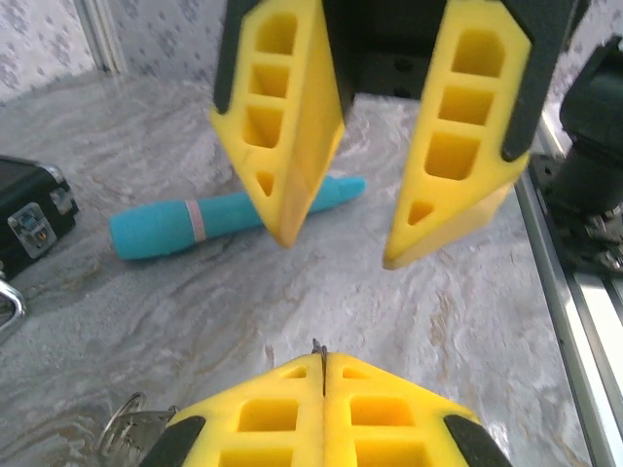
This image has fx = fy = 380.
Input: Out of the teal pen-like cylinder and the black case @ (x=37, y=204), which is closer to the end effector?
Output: The teal pen-like cylinder
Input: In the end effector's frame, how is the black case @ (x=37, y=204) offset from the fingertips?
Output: Left 227 mm / down 38 mm / forward 212 mm
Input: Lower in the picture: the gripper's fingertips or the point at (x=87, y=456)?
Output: The point at (x=87, y=456)
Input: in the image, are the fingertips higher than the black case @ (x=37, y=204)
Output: No
